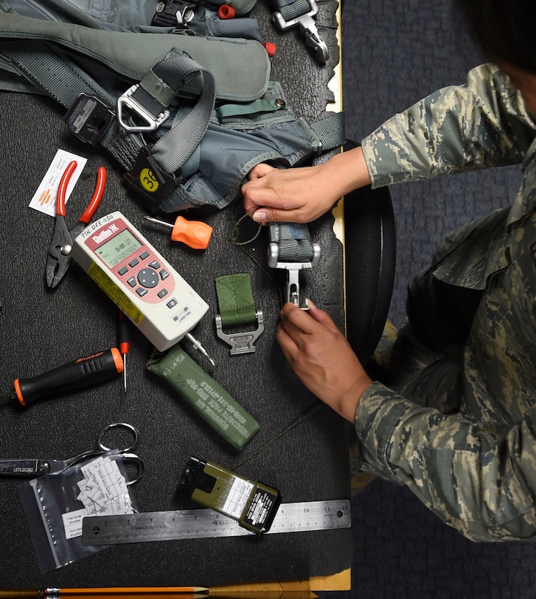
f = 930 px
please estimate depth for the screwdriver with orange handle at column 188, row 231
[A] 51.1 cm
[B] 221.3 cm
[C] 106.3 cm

C

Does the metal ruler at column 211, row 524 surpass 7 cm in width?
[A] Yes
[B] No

B

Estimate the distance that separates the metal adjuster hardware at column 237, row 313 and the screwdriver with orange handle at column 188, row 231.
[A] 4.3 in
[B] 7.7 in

A

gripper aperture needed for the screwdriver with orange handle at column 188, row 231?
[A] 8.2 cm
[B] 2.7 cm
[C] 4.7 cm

B

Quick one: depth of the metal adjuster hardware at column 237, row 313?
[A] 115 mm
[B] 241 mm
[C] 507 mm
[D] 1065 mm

D

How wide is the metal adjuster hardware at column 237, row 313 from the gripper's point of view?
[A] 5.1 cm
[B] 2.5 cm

A

